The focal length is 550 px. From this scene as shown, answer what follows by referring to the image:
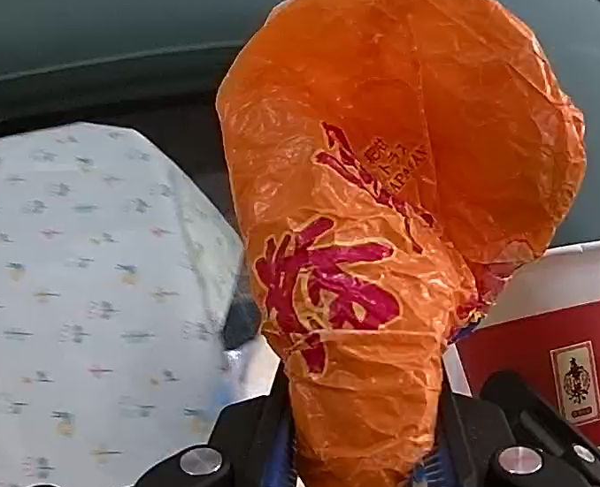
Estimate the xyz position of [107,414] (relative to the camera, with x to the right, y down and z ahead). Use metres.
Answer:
(-0.137, 0.121, 0.356)

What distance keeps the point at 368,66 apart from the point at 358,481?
7.9 centimetres

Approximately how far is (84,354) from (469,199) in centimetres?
35.0

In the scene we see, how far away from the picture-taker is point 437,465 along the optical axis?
0.286 ft

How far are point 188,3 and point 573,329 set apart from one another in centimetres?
84.1

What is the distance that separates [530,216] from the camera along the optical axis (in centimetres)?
10.3

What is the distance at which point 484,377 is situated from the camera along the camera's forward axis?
0.541 feet

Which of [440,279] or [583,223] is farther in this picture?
[583,223]

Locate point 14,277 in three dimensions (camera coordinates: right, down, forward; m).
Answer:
(-0.237, 0.030, 0.408)

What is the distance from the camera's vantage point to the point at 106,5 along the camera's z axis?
78.2 cm

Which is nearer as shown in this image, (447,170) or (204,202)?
(447,170)

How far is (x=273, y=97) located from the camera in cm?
10.7

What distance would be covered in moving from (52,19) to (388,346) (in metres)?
0.864

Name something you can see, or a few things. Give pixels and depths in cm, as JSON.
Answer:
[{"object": "light floral cloth", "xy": [20, 279], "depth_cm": 40.6}, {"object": "crumpled orange plastic bag", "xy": [392, 208], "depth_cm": 9.9}, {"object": "teal sofa", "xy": [73, 14], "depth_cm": 76.3}]

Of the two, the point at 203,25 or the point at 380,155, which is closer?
the point at 380,155

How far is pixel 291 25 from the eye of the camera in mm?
106

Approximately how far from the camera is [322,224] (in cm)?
9.5

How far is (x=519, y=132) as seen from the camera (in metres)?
0.098
